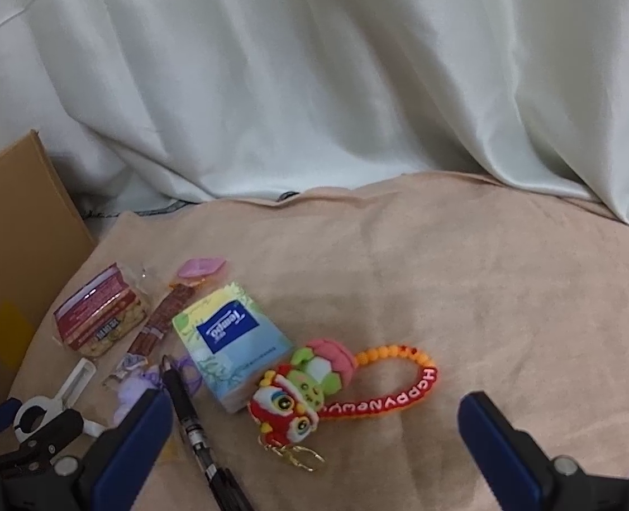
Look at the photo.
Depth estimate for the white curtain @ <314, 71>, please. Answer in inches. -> I'd estimate 11.3 inches.
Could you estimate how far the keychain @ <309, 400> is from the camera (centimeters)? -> 14.4 centimeters, roughly.
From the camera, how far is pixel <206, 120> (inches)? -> Looks like 12.1 inches.
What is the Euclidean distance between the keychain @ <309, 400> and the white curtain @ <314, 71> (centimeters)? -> Estimated: 27.6 centimeters.
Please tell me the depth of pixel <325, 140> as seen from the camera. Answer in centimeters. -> Roughly 33.6 centimeters from the viewpoint.
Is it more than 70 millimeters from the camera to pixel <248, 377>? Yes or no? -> Yes.
